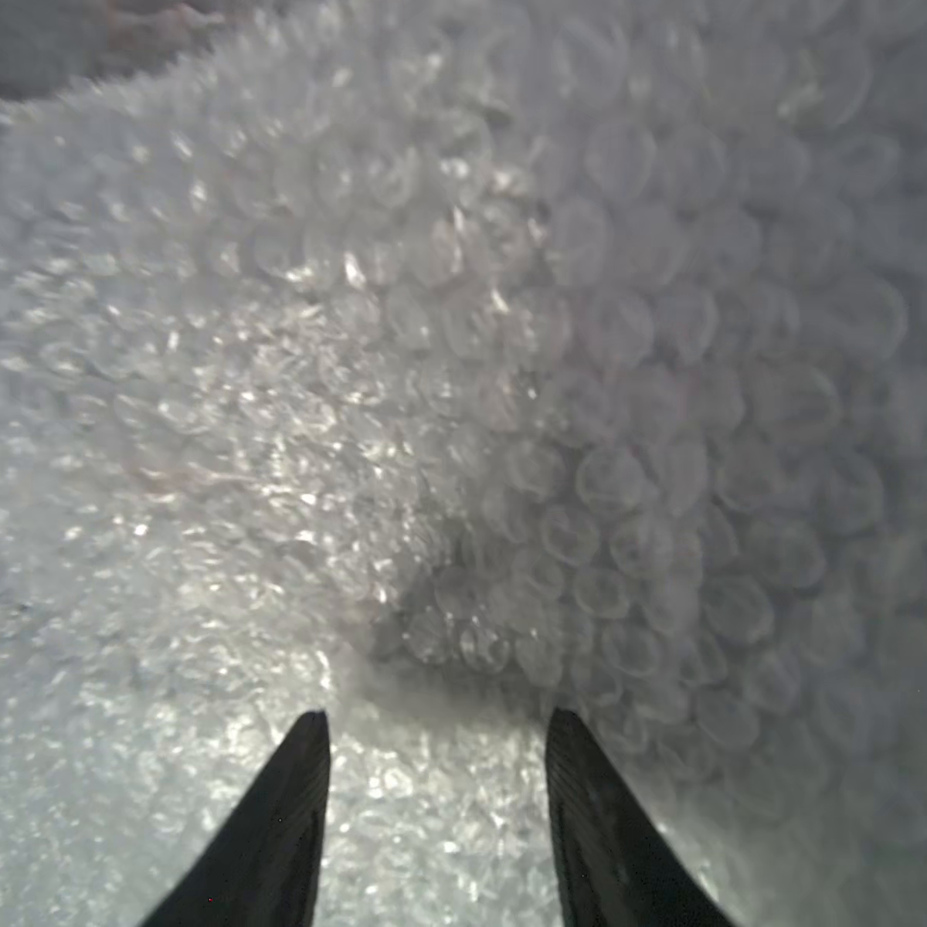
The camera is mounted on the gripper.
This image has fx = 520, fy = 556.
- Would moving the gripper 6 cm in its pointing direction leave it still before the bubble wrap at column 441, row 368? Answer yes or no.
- No
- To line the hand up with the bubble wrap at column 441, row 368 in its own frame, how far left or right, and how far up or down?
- Right: 0.1 cm and up: 5.8 cm
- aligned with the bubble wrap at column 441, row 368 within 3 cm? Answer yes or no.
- No
